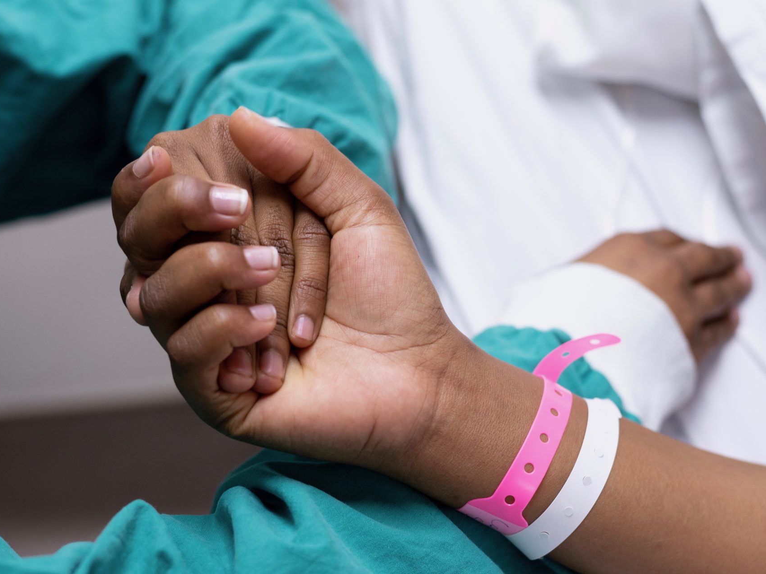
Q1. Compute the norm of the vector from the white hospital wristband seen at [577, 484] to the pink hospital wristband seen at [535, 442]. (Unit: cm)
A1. 2.0 centimetres

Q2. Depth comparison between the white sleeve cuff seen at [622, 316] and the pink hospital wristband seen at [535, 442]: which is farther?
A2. The white sleeve cuff

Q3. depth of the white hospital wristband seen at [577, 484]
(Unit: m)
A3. 0.303 metres

